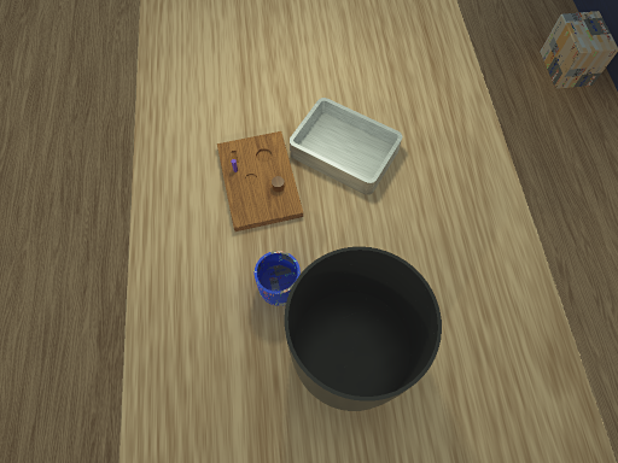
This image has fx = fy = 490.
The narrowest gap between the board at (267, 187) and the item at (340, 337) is 5.4 inches.
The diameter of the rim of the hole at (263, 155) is 1.1 inches.
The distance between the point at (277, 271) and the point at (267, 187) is 5.9 inches.
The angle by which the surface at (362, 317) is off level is 0°.
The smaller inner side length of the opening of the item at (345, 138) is 4.1 inches.
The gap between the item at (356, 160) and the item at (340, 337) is 6.7 inches.
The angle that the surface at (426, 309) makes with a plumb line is 0°.
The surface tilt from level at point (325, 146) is 0°.
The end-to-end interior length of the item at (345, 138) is 5.9 inches.
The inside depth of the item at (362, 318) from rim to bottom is 6.1 inches.
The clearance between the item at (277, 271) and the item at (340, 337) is 0.9 inches.
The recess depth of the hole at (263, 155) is 0.3 inches.
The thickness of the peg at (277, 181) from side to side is 0.8 inches.
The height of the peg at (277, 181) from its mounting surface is 0.7 inches.
